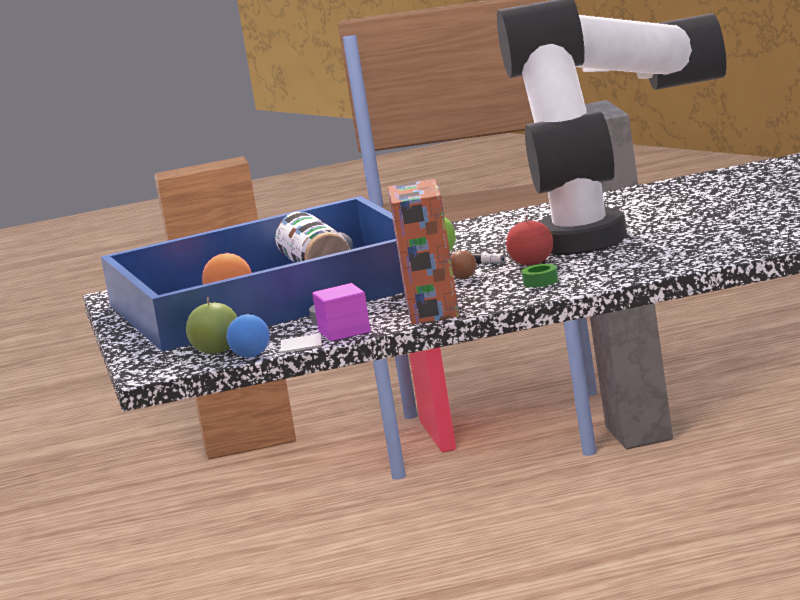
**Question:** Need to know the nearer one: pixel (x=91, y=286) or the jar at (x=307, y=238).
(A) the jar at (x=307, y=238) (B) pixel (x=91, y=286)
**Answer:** A

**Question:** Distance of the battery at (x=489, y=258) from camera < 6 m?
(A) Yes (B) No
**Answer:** A

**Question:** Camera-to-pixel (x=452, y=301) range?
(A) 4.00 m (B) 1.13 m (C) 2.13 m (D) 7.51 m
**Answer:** A

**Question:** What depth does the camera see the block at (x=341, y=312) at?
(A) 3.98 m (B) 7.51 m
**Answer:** A

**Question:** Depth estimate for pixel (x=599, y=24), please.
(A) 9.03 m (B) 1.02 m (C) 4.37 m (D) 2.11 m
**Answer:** C

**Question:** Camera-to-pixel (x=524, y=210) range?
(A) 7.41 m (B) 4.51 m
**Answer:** B

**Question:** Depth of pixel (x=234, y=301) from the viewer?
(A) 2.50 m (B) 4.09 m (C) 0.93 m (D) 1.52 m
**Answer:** B

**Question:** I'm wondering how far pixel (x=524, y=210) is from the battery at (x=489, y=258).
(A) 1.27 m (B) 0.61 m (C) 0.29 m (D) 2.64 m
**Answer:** C

